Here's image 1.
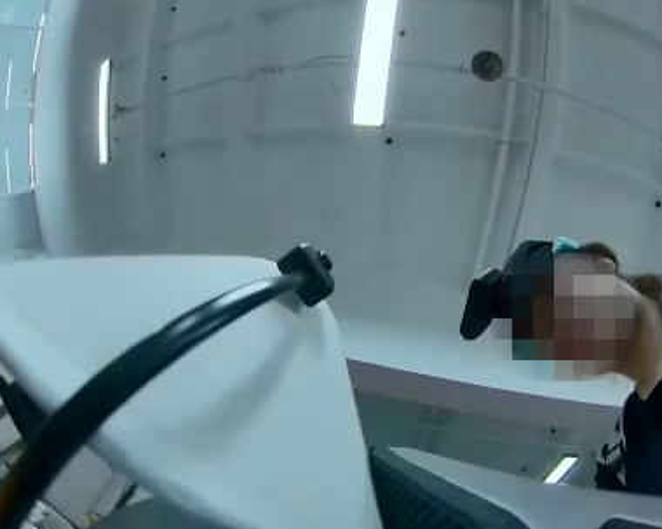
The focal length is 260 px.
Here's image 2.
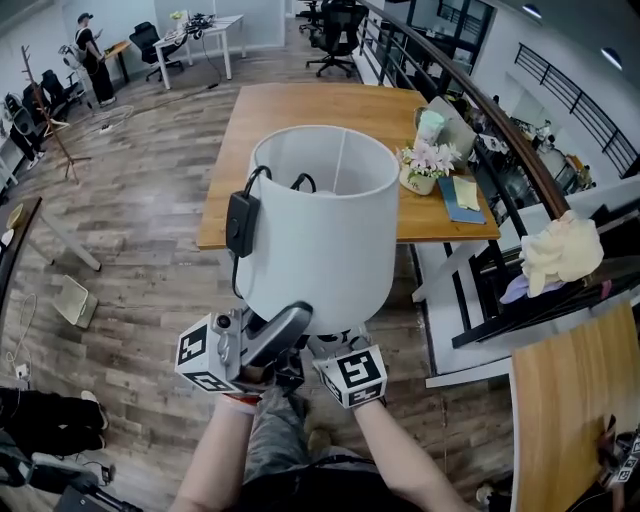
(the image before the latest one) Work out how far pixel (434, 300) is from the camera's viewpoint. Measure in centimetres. 224 centimeters
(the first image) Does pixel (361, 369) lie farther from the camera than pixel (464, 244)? no
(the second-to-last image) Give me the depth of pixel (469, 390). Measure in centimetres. 116 centimeters
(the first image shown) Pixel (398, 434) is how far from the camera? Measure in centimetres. 274 centimeters
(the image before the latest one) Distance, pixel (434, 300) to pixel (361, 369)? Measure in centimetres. 122 centimeters
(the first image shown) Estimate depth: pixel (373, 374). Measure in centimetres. 132 centimeters
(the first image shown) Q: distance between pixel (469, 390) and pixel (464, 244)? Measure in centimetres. 152 centimeters
